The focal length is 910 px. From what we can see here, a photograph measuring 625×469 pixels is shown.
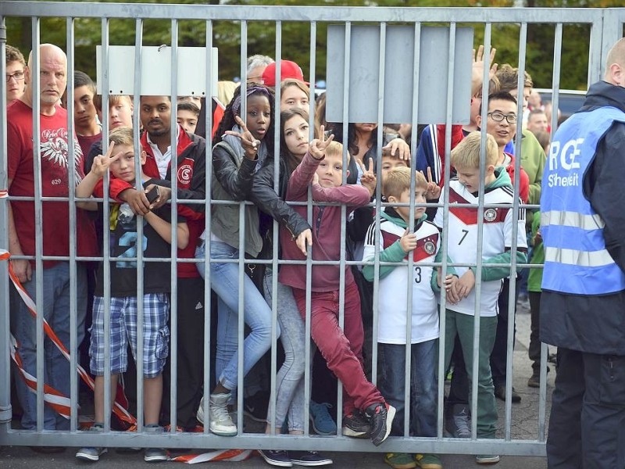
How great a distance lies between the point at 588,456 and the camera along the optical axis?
13.3 ft

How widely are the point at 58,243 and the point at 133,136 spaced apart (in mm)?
747

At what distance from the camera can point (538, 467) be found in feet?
16.0

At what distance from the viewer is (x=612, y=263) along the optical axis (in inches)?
157

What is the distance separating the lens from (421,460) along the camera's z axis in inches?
190

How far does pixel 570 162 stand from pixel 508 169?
1216 millimetres

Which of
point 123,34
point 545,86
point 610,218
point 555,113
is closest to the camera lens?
point 610,218

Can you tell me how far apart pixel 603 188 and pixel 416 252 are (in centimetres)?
110

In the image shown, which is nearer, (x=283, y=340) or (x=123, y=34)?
(x=283, y=340)

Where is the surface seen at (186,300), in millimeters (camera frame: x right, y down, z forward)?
(-696, 364, 5020)

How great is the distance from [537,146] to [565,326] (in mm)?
3032

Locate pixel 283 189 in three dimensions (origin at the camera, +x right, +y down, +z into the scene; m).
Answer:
(-0.15, -0.23, 4.66)

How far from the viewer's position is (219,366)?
5.04 m

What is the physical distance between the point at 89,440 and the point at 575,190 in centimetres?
275

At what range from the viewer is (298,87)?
209 inches

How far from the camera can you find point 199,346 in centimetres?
518

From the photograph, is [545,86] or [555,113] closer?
[555,113]

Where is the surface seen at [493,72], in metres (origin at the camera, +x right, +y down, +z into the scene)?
(1.08, -0.96, 5.41)

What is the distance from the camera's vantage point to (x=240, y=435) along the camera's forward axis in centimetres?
474

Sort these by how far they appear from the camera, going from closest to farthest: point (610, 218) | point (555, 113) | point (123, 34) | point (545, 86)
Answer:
point (610, 218)
point (555, 113)
point (123, 34)
point (545, 86)

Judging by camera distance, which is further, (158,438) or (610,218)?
(158,438)

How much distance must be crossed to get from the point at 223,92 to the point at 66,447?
11.1ft

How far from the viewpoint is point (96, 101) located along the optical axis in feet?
20.7
